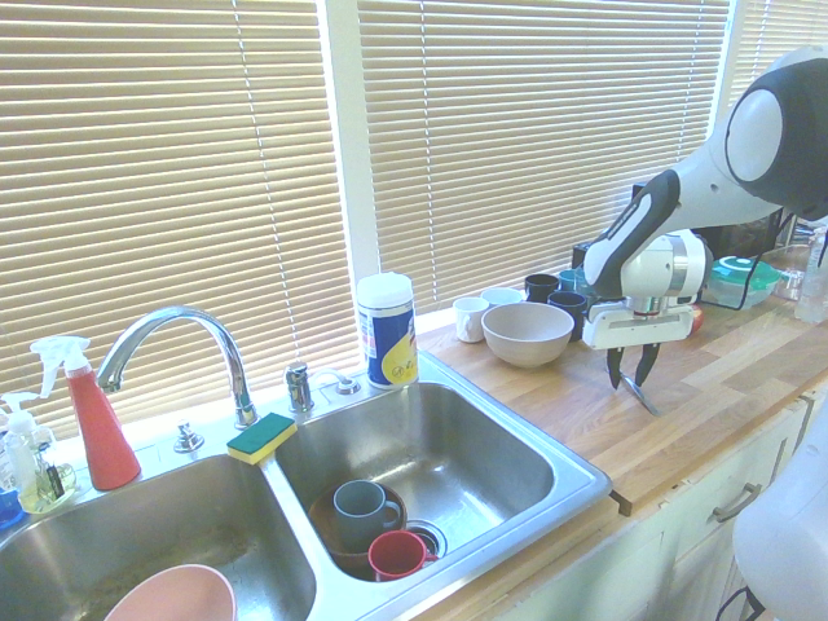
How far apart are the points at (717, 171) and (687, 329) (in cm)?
45.0
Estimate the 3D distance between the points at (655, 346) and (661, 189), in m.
0.415
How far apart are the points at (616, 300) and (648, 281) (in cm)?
14.1
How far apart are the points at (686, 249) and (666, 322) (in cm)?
21.0
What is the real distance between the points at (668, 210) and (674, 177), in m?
0.037
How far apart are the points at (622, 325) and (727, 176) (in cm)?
39.7
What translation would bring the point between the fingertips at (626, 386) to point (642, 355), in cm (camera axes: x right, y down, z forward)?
2.3, -6.1, -1.6
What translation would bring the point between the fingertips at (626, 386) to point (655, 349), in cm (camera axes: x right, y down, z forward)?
3.7, -7.2, -3.6
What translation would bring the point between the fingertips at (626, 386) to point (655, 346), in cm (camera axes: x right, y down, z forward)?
3.5, -7.9, -4.0
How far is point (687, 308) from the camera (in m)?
0.891
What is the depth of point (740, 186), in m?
0.531
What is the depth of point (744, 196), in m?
0.537
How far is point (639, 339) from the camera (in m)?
0.909
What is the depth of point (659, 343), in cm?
93.0
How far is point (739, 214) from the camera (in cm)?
56.4
